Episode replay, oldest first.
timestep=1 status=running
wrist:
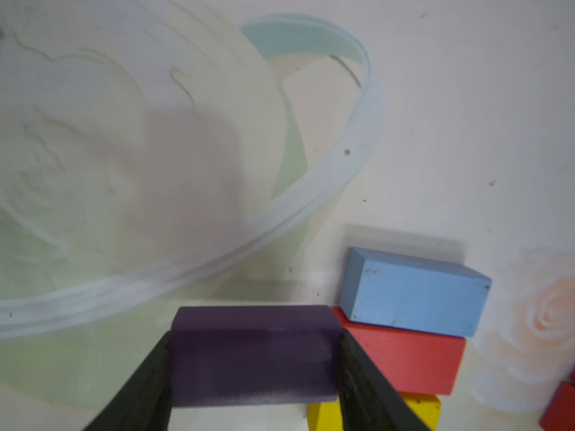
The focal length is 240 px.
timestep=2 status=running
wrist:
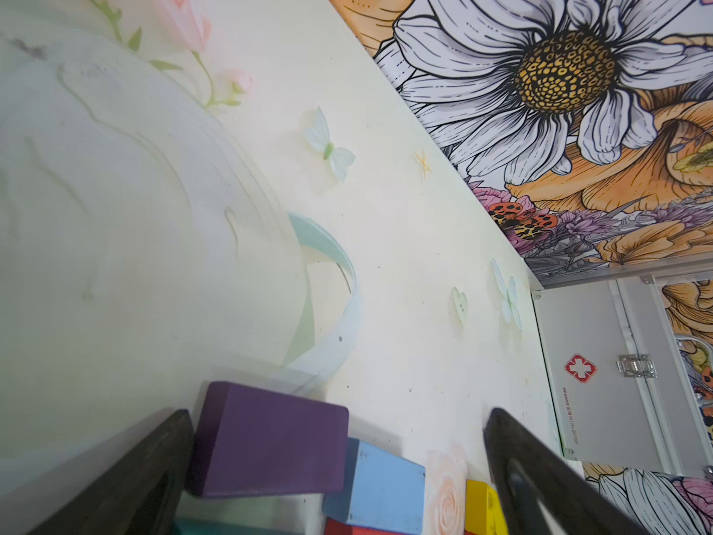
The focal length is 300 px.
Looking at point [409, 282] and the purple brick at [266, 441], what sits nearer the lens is the purple brick at [266, 441].
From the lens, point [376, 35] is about 28.2cm away.
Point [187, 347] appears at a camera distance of 10.0cm.
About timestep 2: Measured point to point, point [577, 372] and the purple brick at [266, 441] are 56.8cm apart.
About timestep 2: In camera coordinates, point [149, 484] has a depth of 7.4cm.
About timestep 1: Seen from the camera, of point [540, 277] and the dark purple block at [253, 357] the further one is point [540, 277].
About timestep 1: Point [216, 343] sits 8.3cm from the camera.
